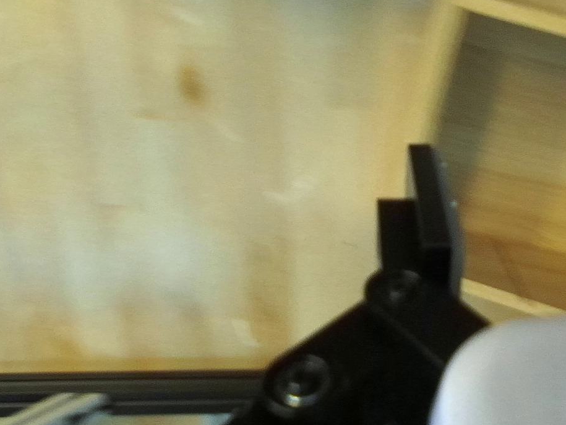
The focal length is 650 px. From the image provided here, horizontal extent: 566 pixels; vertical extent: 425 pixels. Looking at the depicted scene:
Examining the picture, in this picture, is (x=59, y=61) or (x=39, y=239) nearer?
(x=59, y=61)

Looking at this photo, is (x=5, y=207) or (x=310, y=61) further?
(x=5, y=207)

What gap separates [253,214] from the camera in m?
0.41

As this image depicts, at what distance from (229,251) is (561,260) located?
20.7 cm

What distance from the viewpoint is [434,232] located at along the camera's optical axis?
0.410 ft

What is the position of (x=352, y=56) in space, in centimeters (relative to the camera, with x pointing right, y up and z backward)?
(4.0, 9.0, -36.6)

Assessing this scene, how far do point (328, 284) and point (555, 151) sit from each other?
0.546 feet

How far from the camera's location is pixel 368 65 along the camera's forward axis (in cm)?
36.7

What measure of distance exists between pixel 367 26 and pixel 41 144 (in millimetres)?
206

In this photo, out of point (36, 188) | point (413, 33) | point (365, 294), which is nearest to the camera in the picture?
point (365, 294)

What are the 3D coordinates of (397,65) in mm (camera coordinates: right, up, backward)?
(66, 85, -365)

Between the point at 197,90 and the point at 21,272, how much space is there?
169 millimetres

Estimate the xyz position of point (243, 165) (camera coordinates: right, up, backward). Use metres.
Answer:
(-0.023, 0.029, -0.399)

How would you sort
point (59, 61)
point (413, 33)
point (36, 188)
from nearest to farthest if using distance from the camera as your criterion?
point (413, 33) → point (59, 61) → point (36, 188)

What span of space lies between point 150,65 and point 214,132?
0.173ft

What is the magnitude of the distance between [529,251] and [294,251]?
0.483 feet

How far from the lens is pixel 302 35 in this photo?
0.36m

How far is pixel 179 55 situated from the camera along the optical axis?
1.229 feet

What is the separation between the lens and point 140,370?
0.47 meters

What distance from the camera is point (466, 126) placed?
1.208 feet

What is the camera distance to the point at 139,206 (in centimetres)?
41.6

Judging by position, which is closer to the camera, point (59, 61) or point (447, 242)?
point (447, 242)

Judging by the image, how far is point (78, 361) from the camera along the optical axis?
46.7 centimetres
